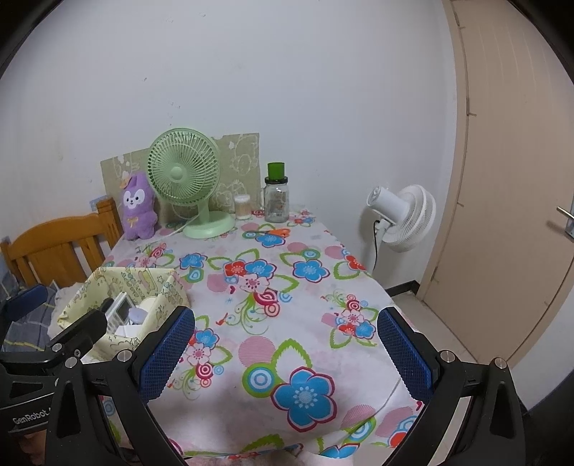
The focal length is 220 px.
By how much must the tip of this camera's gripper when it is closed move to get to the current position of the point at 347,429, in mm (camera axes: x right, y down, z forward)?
(75, 189, 63)

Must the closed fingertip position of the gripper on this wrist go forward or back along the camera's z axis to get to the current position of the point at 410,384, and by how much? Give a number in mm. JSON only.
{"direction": "back", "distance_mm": 63}

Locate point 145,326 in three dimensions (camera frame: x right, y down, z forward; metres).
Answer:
(-0.174, 0.101, 0.222)

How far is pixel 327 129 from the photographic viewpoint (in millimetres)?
724

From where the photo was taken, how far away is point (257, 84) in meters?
0.586

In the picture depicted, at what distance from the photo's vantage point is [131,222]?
1.933 ft

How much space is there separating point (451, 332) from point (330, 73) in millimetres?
1545

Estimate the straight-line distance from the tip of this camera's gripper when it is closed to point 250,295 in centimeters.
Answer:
28.9

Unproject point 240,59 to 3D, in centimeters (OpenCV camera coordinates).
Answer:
(-14.8, -61.3, 52.4)

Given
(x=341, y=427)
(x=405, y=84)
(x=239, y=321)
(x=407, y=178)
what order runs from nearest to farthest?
(x=341, y=427)
(x=239, y=321)
(x=405, y=84)
(x=407, y=178)

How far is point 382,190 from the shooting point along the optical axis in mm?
737

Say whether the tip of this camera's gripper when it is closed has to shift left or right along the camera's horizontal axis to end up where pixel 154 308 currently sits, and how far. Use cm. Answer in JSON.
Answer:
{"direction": "left", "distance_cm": 17.7}

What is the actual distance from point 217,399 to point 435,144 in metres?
1.286

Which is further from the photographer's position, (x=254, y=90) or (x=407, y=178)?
(x=407, y=178)

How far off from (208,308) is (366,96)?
0.893 meters

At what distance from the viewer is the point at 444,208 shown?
104.3 centimetres

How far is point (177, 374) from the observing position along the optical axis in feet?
0.840

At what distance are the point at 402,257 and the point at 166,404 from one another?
4.228 feet

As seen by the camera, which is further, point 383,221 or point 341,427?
point 383,221

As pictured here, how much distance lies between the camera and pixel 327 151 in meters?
0.767

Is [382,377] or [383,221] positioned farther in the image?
[383,221]

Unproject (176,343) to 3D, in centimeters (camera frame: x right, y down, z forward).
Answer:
(-5.1, 4.6, 8.7)

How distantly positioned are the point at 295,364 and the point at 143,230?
2.027 feet

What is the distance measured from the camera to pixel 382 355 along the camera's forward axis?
0.283 m

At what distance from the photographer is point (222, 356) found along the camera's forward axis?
29.5 cm

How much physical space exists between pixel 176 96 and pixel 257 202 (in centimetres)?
49.3

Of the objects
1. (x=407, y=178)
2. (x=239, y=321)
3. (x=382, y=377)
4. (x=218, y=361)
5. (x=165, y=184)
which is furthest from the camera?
(x=407, y=178)
